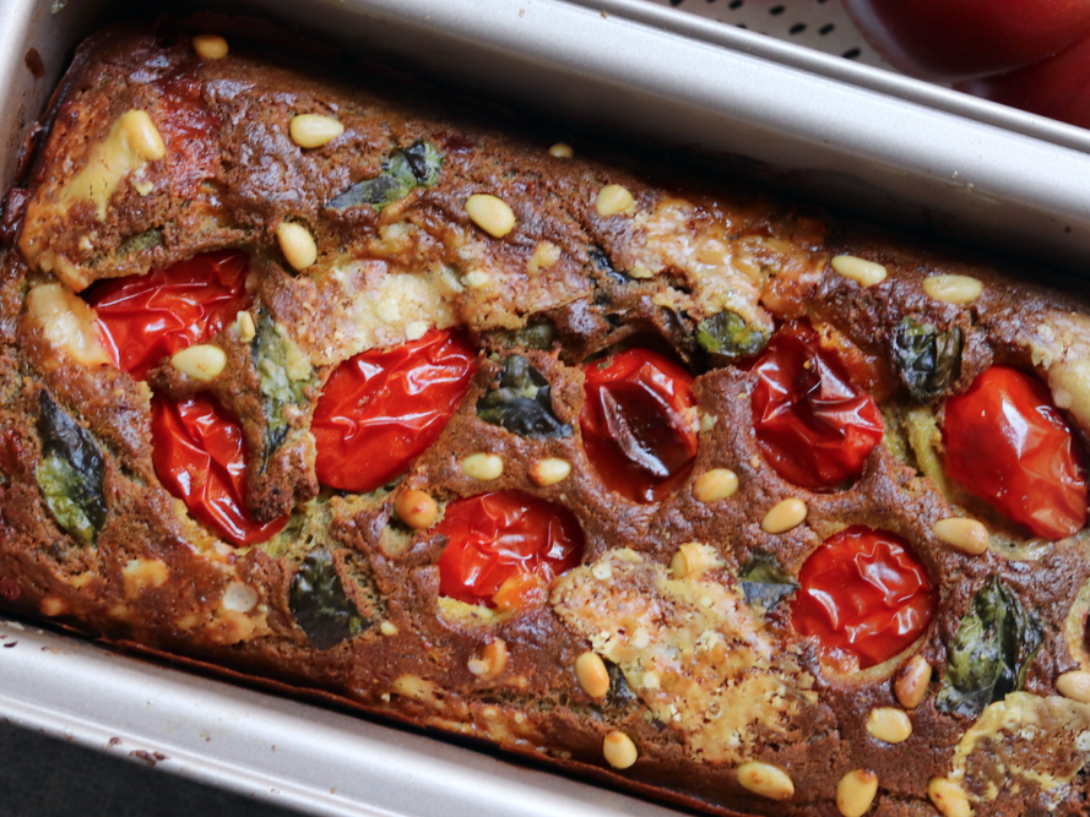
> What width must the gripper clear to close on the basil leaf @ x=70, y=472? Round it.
1 cm
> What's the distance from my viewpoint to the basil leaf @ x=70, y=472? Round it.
29 cm
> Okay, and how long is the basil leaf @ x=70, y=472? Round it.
3 cm
